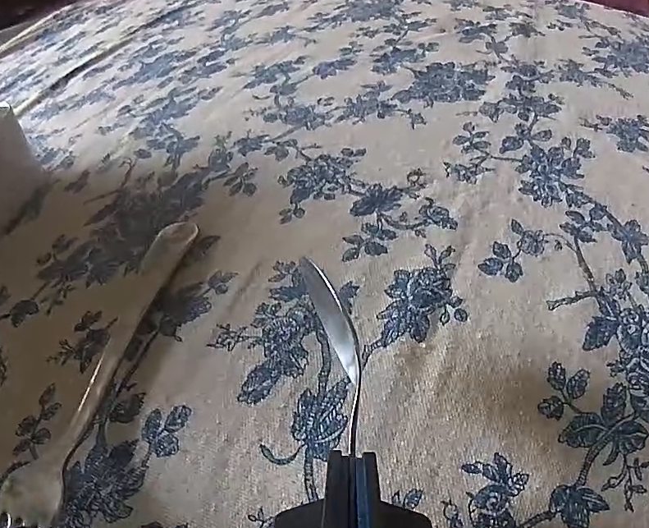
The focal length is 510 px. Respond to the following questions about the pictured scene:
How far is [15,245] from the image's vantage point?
238mm

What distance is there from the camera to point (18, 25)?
0.755m

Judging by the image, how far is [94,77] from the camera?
396 mm

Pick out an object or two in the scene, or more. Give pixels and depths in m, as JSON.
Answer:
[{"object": "metal spoon", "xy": [342, 337], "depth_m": 0.168}]

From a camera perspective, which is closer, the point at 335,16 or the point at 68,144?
the point at 68,144

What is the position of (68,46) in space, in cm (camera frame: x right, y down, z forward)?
(-30.2, -27.0, 50.9)

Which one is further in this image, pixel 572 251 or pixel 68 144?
pixel 68 144

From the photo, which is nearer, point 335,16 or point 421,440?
point 421,440

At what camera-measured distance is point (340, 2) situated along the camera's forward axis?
444 millimetres

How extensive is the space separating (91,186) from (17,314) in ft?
0.296

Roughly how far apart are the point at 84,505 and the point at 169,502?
0.103 feet

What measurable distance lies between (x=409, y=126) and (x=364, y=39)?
14.3cm

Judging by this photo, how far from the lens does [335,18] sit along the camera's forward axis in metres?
0.407

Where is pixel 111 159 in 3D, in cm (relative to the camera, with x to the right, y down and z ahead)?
(-12.6, -6.6, 28.0)

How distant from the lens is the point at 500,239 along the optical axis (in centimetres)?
19.4

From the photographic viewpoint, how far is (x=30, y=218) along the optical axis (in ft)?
0.832

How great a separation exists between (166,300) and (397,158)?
0.412 feet

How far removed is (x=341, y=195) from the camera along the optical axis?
0.733ft
